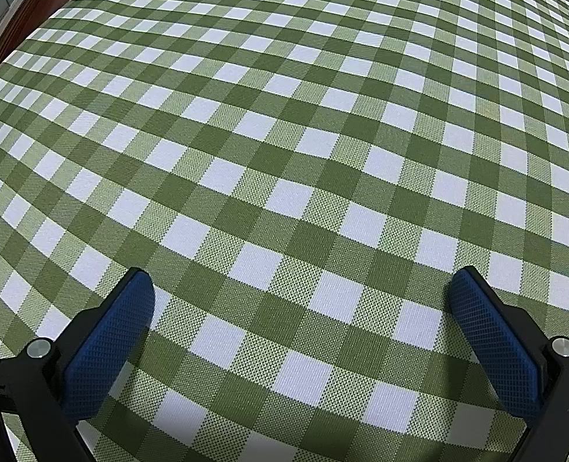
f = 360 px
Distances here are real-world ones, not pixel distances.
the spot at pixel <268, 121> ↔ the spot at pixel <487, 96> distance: 5 inches
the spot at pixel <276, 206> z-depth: 5 inches
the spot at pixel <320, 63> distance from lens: 7 inches
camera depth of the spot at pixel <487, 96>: 6 inches
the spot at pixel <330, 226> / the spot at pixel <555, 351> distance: 3 inches
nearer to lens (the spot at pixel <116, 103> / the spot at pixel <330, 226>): The spot at pixel <330, 226>
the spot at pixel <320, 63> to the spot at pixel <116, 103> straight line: 4 inches
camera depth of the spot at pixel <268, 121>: 6 inches
